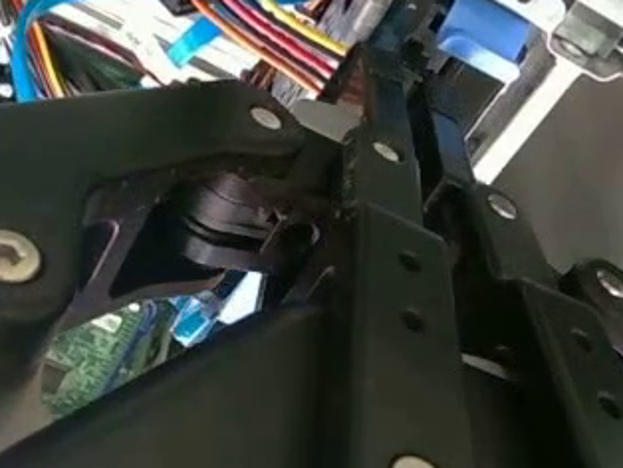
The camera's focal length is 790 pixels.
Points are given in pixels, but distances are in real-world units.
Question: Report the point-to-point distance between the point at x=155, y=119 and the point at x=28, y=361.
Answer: 3.7 centimetres

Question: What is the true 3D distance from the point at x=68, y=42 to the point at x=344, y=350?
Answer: 21.8 centimetres

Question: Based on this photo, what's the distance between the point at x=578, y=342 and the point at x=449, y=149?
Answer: 5.3 centimetres

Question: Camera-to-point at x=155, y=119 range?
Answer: 9.7 centimetres

